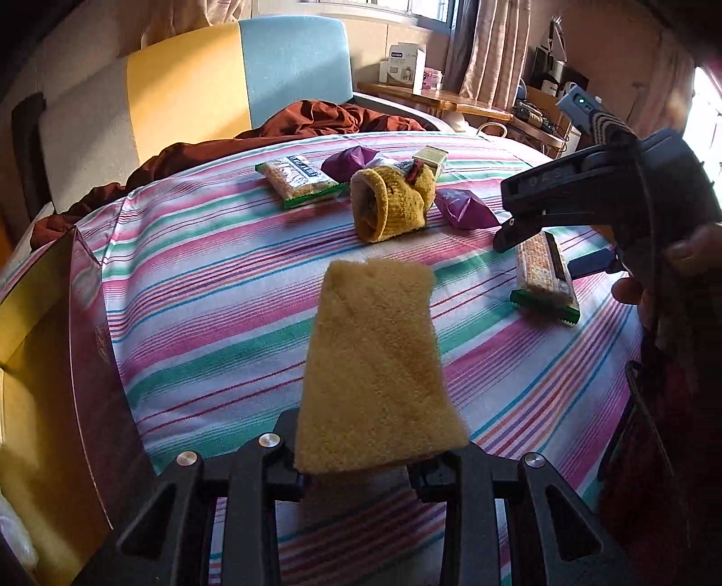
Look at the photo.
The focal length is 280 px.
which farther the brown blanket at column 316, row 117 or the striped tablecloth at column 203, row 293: the brown blanket
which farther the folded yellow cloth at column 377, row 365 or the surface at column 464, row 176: the surface at column 464, row 176
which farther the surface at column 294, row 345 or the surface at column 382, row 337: the surface at column 294, row 345
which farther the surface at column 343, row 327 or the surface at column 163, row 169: the surface at column 163, row 169
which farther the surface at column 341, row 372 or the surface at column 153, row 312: the surface at column 153, row 312
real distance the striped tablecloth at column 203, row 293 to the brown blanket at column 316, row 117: 54 cm
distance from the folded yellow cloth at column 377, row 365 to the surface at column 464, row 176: 34 cm
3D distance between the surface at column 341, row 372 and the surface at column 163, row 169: 43 cm
